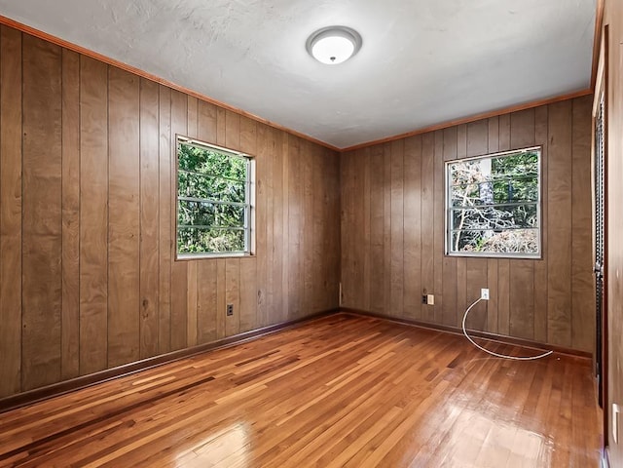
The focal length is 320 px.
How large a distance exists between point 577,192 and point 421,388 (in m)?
2.37

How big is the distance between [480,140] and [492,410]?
2743mm

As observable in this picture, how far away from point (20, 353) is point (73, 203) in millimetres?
1050

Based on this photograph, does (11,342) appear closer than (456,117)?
Yes

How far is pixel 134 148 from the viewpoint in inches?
104

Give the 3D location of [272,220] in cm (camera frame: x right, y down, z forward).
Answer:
(-48, -16, 384)

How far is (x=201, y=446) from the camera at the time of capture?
66.7 inches

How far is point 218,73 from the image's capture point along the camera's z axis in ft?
8.73

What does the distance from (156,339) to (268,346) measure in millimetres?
1071

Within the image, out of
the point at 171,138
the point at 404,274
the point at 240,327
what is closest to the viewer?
the point at 171,138

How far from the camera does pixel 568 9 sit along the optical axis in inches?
74.5

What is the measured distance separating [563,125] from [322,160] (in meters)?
2.73

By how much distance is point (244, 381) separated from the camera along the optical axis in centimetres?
247

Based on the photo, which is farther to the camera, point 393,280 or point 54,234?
point 393,280

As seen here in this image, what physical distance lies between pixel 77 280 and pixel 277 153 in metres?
2.45

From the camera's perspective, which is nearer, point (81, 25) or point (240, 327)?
point (81, 25)

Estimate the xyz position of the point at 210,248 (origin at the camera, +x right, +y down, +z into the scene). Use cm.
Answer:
(-104, 15, 329)

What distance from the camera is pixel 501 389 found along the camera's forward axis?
2346 millimetres

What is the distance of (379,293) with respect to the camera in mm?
4391

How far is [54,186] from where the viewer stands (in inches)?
88.2

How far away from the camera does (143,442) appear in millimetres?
1726

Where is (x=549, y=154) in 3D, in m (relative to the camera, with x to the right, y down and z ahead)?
(2.35, -0.78, 3.13)

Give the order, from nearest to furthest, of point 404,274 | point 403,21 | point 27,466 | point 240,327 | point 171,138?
point 27,466 → point 403,21 → point 171,138 → point 240,327 → point 404,274
